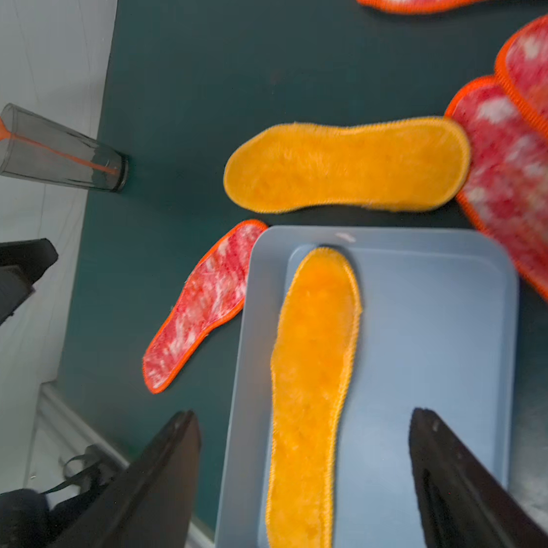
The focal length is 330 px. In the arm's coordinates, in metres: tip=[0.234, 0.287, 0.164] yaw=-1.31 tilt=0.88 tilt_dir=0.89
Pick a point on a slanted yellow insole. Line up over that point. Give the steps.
Slanted yellow insole: at (316, 338)
Going straight down, the gripper lands at: (432, 373)
Offset right in the picture: about -0.081 m
Offset up in the picture: about 0.019 m
Picture right, in the arm's axes = (cos(yaw), sin(yaw)) = (cos(-1.31), sin(-1.31)) = (0.258, -0.966)
Picture up, in the arm's axes = (-sin(yaw), cos(yaw)) = (0.966, 0.258)
Move = offset right * picture right + offset up * picture up = -0.081 * (0.258, -0.966) + 0.019 * (0.966, 0.258) = (-0.003, 0.083) m
Goal = tip + move = (0.234, 0.287) + (-0.003, 0.083) = (0.231, 0.370) m
Length of the move = sqrt((-0.003)^2 + 0.083^2) = 0.083 m
Lined up before moving (within 0.02 m)? 0.083 >= 0.02, so no
